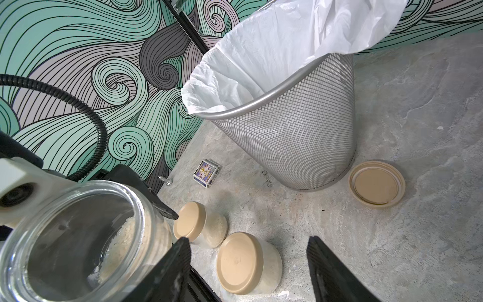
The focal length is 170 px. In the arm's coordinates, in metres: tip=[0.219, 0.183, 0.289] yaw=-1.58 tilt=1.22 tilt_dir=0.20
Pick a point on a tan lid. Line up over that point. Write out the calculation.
Tan lid: at (240, 255)
Spot straight below the gripper: (331, 285)
Error right in the picture ≈ -0.111 m
Error up in the picture ≈ 0.034 m
Picture right, in the arm's axes = (cos(yaw), sin(yaw)) = (cos(-1.58), sin(-1.58)) = (-0.009, -1.000)
Picture up, in the arm's axes = (-sin(yaw), cos(yaw)) = (1.000, -0.009)
Move = error right * picture right + error up * picture up = -0.111 * (-0.009, -1.000) + 0.034 * (1.000, -0.009) = (0.035, 0.111) m
Goal = tip + move = (0.219, 0.183) + (0.035, 0.111) = (0.254, 0.294) m
Length of the move = sqrt(0.035^2 + 0.111^2) = 0.116 m
Lined up before the move (within 0.02 m)? 0.116 >= 0.02, so no
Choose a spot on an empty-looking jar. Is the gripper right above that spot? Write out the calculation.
Empty-looking jar: at (200, 224)
Spot straight below the gripper: (331, 285)
Error right in the picture ≈ -0.228 m
Error up in the picture ≈ 0.101 m
Picture right, in the arm's axes = (cos(yaw), sin(yaw)) = (cos(-1.58), sin(-1.58)) = (-0.009, -1.000)
Picture up, in the arm's axes = (-sin(yaw), cos(yaw)) = (1.000, -0.009)
Move = error right * picture right + error up * picture up = -0.228 * (-0.009, -1.000) + 0.101 * (1.000, -0.009) = (0.103, 0.227) m
Goal = tip + move = (0.219, 0.183) + (0.103, 0.227) = (0.322, 0.410) m
Length of the move = sqrt(0.103^2 + 0.227^2) = 0.249 m
Lined up (within 0.02 m)? 0.249 >= 0.02, so no
